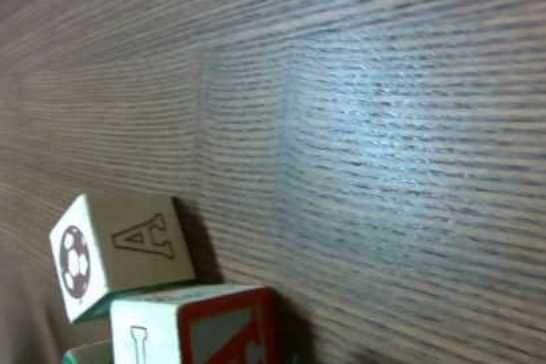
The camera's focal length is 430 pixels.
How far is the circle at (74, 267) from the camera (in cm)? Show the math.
Actual size ≈ 2.1 cm
Edges: (71, 225), (77, 297)
Size in the image = √((77 - 71)² + (297 - 225)²) = 72 px
Depth = focal length × actual size / size in the image = 430 × 2.1 / 72 = 12.5 cm
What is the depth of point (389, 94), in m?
0.092
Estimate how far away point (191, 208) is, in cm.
13.7
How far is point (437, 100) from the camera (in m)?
0.085
